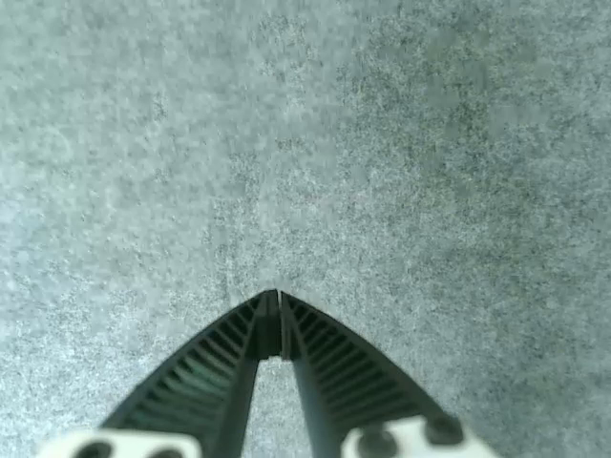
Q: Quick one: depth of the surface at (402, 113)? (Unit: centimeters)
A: 24.3 centimeters
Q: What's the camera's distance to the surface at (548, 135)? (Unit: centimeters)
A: 23.8 centimeters
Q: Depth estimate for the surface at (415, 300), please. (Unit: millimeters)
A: 254 millimeters
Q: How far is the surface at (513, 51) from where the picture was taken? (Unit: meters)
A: 0.235 meters
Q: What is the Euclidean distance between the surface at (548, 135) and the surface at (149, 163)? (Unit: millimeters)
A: 227 millimeters
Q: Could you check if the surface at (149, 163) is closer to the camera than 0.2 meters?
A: No
